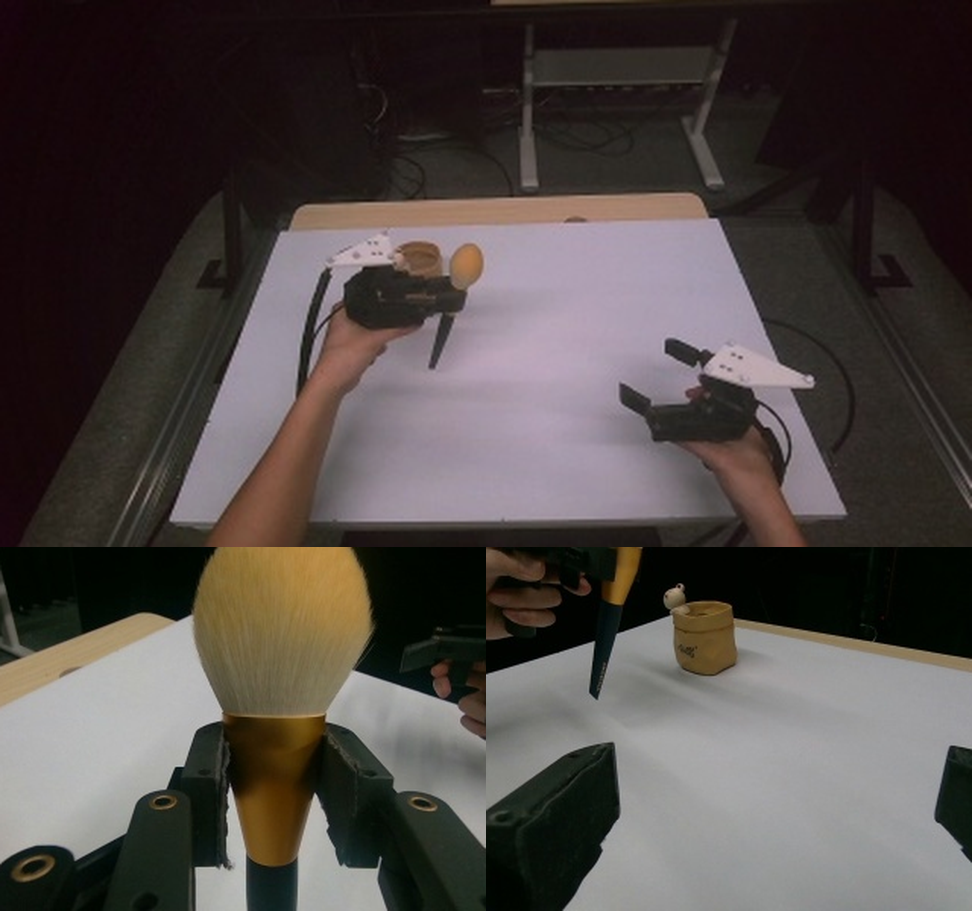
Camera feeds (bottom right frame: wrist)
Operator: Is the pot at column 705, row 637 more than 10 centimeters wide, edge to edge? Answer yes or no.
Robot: No
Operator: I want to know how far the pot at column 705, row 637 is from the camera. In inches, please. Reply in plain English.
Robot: Looking through the camera, the pot at column 705, row 637 is about 15.9 inches away.
